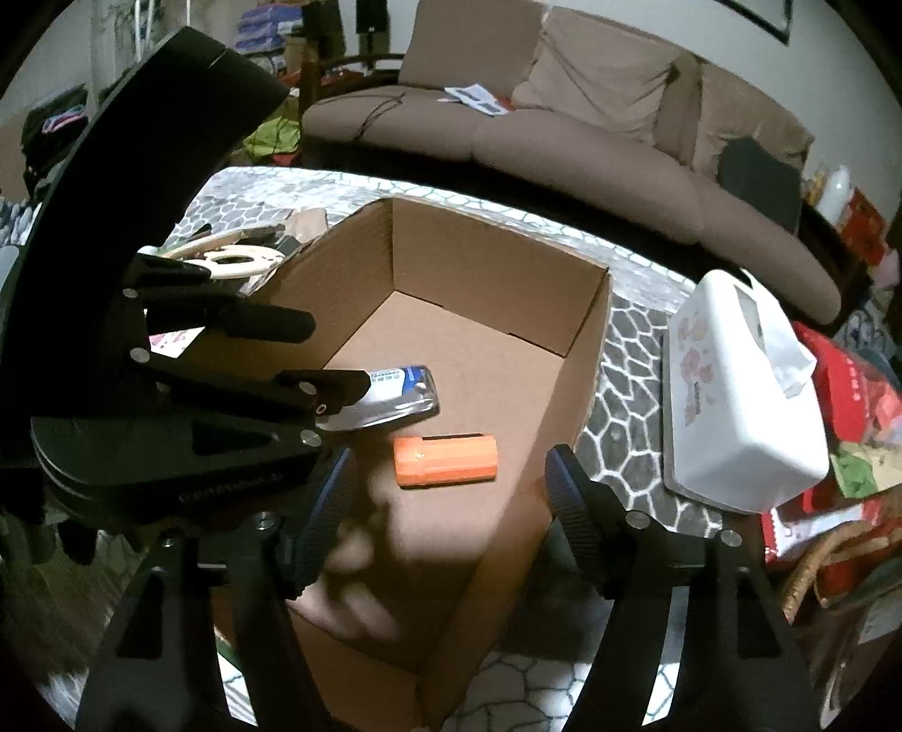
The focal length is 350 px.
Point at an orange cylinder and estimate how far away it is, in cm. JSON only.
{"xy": [445, 458], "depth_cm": 18.0}
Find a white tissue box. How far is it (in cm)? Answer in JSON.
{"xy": [738, 394], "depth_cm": 14.6}
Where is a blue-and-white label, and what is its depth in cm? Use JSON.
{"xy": [394, 388], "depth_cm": 20.5}
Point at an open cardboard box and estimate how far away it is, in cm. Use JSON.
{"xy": [490, 281], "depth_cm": 24.4}
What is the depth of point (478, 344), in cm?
26.5
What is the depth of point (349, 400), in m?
0.16
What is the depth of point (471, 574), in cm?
16.5
